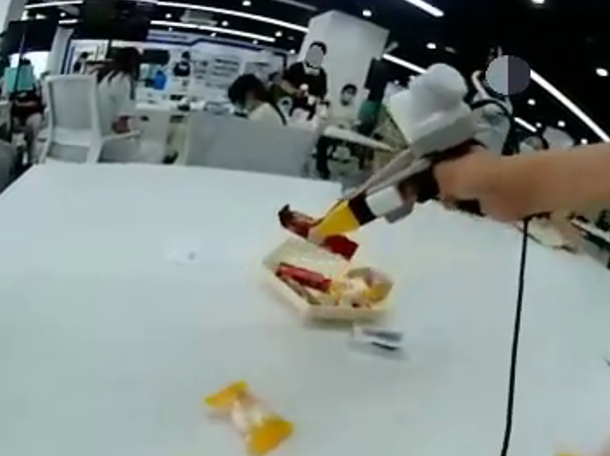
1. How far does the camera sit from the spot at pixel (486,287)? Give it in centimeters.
73.0 centimeters.
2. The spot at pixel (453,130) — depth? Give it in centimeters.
29.8 centimeters.
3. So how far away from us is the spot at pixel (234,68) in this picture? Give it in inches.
228.5 inches.
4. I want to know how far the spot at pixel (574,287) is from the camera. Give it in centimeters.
91.9 centimeters.
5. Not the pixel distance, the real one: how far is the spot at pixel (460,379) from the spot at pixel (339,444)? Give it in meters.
0.212 meters.
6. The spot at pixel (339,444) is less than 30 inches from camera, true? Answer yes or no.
Yes.
